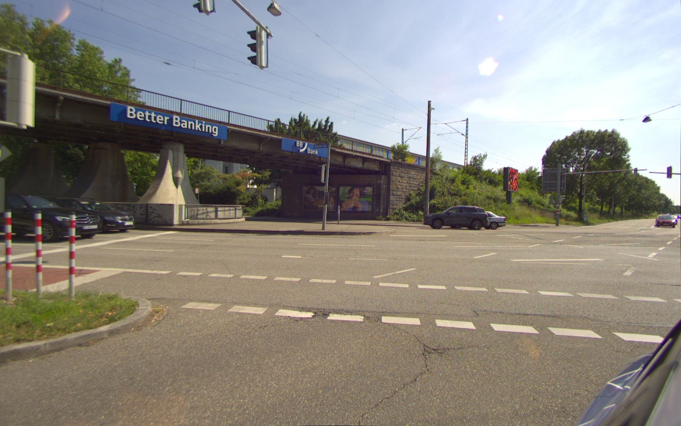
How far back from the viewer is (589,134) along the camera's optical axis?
161 ft

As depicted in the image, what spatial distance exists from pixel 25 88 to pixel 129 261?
5.00 metres

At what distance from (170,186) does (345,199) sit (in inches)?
763

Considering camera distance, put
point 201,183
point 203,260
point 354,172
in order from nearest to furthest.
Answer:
1. point 203,260
2. point 354,172
3. point 201,183

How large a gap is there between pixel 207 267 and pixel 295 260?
223 cm

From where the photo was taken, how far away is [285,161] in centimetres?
3291

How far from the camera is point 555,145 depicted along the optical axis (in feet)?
173

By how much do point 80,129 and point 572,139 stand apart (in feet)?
188

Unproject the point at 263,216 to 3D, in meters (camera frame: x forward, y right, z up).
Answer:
(39.09, -8.09, -0.80)

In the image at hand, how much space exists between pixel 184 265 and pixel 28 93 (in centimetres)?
466

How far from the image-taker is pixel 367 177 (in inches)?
1459

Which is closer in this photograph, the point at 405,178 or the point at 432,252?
the point at 432,252

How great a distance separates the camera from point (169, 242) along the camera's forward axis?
12.5 metres

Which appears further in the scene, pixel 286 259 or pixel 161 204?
pixel 161 204

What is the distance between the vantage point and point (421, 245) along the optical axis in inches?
511

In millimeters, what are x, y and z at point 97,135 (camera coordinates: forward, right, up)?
(22082, -14960, 4407)

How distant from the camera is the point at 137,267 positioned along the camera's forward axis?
25.6ft

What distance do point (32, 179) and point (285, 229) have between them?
17.9 meters

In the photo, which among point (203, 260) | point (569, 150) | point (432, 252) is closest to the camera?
point (203, 260)

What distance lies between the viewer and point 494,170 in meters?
54.8

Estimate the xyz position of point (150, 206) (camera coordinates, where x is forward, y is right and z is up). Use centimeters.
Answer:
(1773, -935, 10)

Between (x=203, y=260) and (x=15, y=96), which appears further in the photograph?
(x=203, y=260)

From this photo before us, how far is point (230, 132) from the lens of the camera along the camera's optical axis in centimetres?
2480
